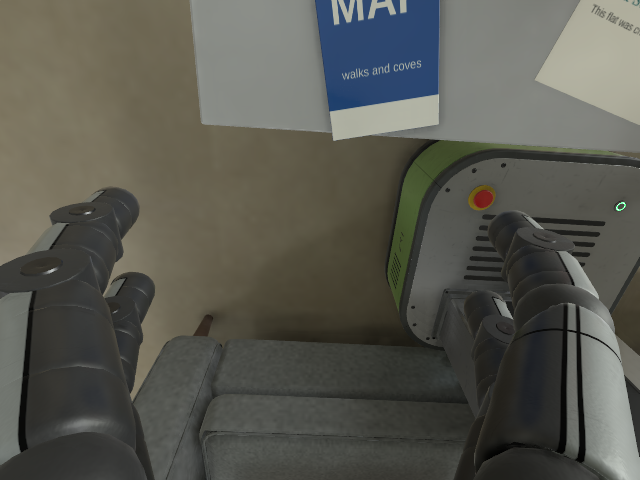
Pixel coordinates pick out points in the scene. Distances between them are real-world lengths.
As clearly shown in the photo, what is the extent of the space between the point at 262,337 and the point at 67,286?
1.063 meters

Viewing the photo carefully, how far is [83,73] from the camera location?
0.729 metres

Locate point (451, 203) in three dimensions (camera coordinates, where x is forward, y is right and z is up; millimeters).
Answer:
(600, 237, 66)

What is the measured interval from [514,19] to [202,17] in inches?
11.26

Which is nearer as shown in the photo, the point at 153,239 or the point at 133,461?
the point at 133,461

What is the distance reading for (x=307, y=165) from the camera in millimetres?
821

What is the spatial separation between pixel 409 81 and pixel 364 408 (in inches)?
24.53

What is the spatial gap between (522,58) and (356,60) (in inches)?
6.29

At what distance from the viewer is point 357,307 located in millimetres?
1020

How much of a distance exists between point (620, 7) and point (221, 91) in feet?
1.235

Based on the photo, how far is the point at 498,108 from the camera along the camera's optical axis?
1.119ft

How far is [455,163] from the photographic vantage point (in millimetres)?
574

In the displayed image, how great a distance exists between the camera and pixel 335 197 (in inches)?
33.82

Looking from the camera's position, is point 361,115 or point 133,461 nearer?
point 133,461

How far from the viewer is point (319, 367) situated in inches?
32.19

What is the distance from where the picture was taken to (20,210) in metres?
0.875

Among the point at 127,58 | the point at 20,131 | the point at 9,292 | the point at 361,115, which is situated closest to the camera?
the point at 9,292

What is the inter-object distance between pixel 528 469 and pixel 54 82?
1000mm

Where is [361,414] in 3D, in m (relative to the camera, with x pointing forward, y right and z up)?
(0.679, 0.084, -0.355)

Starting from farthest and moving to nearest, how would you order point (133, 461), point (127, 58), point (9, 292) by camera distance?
point (127, 58) → point (9, 292) → point (133, 461)

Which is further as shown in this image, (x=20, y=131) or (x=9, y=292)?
(x=20, y=131)

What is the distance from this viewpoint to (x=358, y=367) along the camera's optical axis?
2.708 feet

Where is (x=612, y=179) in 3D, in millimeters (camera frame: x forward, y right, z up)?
(580, 509, 105)
